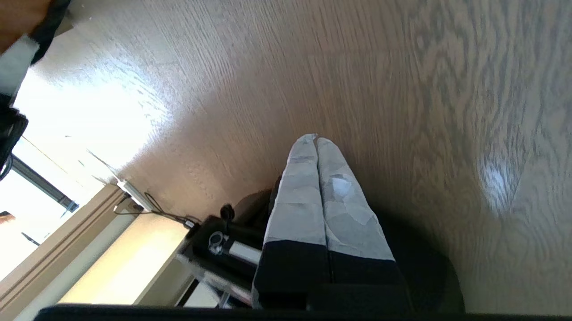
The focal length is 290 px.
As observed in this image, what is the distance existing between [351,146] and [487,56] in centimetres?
21.2

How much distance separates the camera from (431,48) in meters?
0.286

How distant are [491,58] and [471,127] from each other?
8.7 cm

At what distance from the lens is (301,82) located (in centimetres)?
39.3

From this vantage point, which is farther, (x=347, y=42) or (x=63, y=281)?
(x=63, y=281)

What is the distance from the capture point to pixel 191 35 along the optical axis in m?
0.419

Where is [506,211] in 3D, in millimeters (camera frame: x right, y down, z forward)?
(306, 71, 398)

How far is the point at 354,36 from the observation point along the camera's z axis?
0.313 metres

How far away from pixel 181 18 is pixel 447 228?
0.530m

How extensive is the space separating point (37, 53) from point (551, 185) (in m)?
0.596

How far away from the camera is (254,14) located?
1.135 ft

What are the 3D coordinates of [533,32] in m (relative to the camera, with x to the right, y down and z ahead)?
(0.206, -0.109, 0.240)

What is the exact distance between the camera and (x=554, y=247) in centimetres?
40.4

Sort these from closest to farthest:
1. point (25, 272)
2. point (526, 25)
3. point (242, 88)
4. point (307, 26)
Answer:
point (526, 25) < point (307, 26) < point (242, 88) < point (25, 272)

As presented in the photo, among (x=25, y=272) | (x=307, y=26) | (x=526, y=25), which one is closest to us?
(x=526, y=25)

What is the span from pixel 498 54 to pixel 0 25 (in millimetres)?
458

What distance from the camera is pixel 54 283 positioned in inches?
47.95

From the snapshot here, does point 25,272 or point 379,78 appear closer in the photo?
point 379,78

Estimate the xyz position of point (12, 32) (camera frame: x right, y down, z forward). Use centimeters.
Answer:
(-26.1, -12.2, 27.0)

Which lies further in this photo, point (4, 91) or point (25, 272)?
point (25, 272)

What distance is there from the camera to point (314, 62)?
0.360m

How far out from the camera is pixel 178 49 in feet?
1.495

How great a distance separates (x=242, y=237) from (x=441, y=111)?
31.5cm
